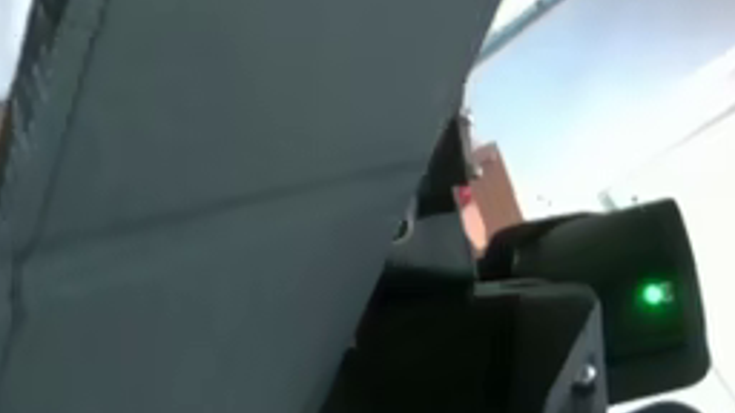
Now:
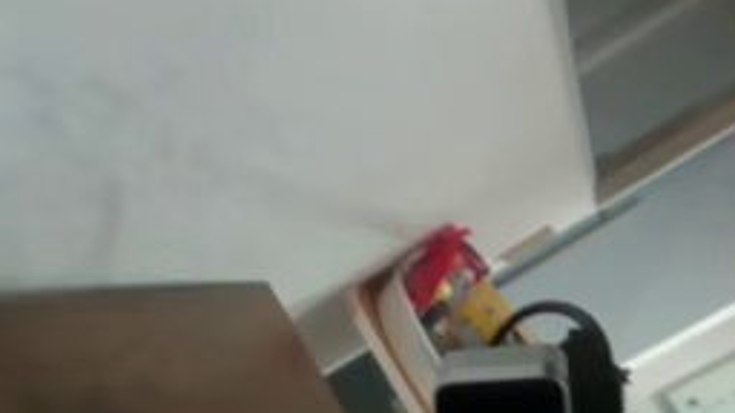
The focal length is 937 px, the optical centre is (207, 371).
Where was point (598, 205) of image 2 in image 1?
out of view
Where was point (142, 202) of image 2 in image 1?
out of view
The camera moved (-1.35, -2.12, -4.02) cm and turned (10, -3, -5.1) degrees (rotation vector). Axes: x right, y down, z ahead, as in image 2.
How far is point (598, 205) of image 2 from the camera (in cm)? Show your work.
In image 1: out of view, so can't triangulate
Estimated depth ≈ 237.0 cm
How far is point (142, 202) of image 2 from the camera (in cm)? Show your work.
In image 1: out of view, so can't triangulate
Estimated depth ≈ 60.5 cm
